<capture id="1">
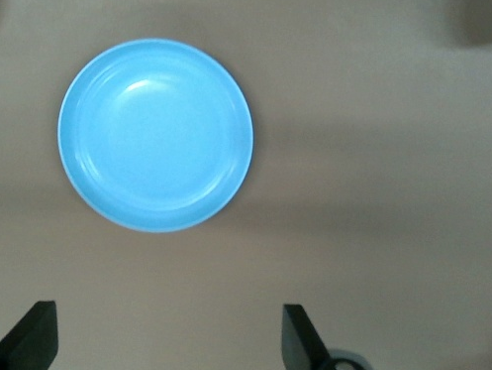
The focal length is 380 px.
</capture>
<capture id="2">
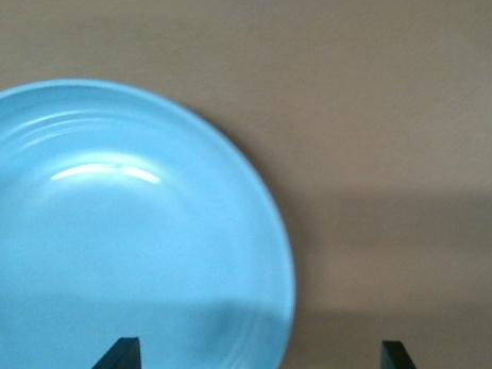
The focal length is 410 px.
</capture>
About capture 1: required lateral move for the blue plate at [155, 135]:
left
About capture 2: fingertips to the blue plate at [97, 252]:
3.6 inches to the left, then 1.0 inches up, then 2.2 inches forward
